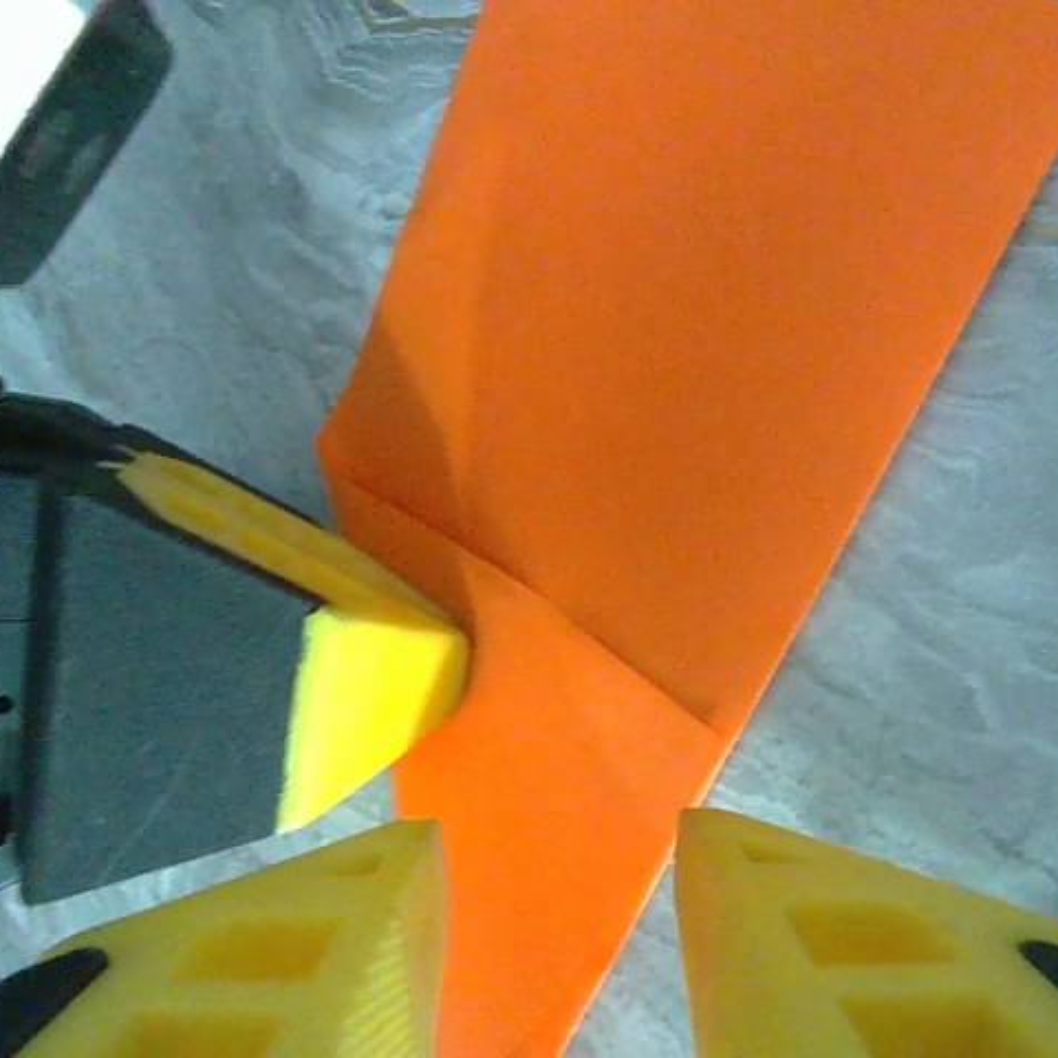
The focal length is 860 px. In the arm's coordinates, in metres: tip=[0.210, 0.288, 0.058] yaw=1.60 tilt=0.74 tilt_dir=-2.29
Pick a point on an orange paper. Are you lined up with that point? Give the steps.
Orange paper: at (708, 232)
Going straight down, the gripper lands at: (715, 773)
Offset right in the picture: about 0.001 m
Offset up in the picture: about 0.080 m
Picture right, in the arm's axes = (cos(yaw), sin(yaw)) = (cos(1.60), sin(1.60)) = (-0.029, 1.000)
Picture up, in the arm's axes = (-sin(yaw), cos(yaw)) = (-1.000, -0.029)
Move = offset right * picture right + offset up * picture up = 0.001 * (-0.029, 1.000) + 0.080 * (-1.000, -0.029) = (-0.080, -0.001) m
Target = tip + move = (0.210, 0.288) + (-0.080, -0.001) = (0.130, 0.287) m
Distance to move = sqrt((-0.080)^2 + (-0.001)^2) = 0.080 m
Lined up (within 0.02 m)? 0.080 >= 0.02, so no
